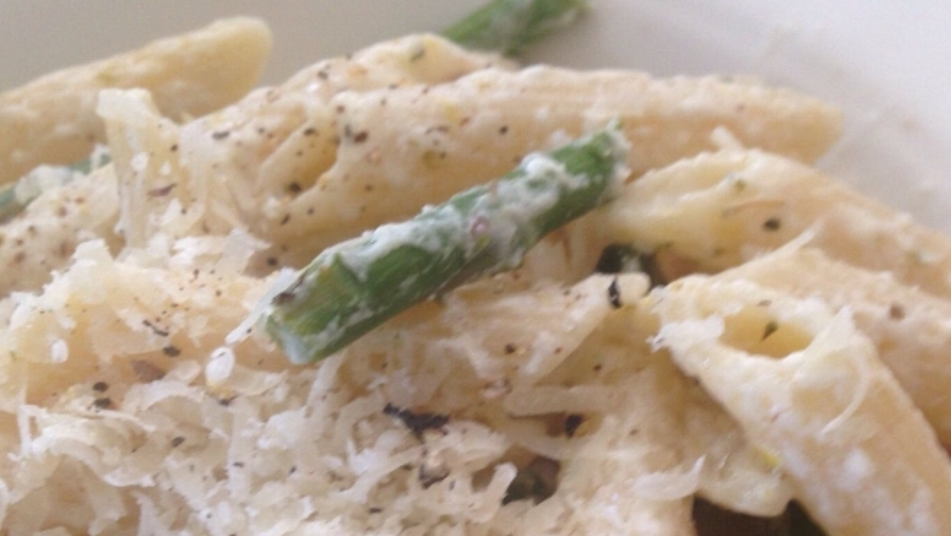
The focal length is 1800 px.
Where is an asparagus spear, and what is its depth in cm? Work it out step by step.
Pixel: (442, 246)
Endpoints: (273, 335), (623, 151)
Span in pixels = √((623 − 273)² + (335 − 151)²) = 395 px
Real span ≈ 3.2 cm
Distance from the camera = focal length × real span / span in pixels = 1800 × 3.2 / 395 = 14.6 cm
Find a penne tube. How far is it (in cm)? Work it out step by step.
Pixel: (504, 130)
Endpoints: (266, 177), (833, 108)
Span in pixels = √((833 − 266)² + (177 − 108)²) = 571 px
Real span ≈ 5.2 cm
Distance from the camera = focal length × real span / span in pixels = 1800 × 5.2 / 571 = 16.4 cm
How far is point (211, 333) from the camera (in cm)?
14.4
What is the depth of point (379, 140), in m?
0.160
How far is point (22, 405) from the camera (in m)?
0.139
